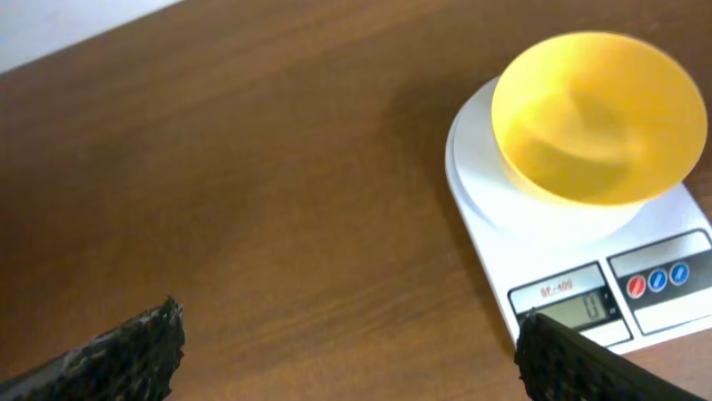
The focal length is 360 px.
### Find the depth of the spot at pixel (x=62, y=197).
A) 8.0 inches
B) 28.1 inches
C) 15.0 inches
C

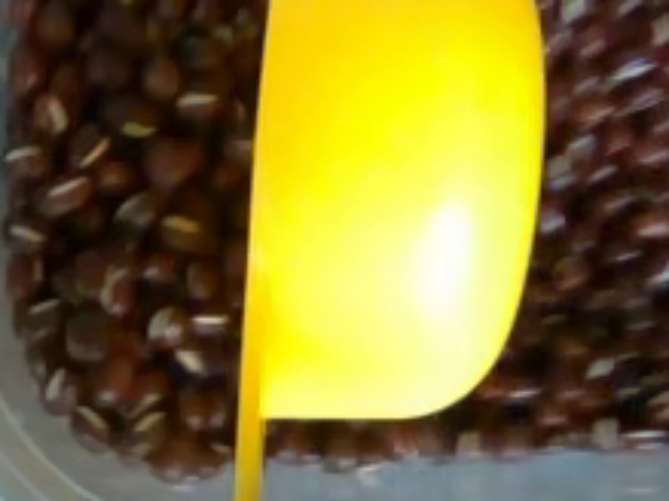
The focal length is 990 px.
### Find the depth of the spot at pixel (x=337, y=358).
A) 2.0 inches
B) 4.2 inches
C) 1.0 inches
B

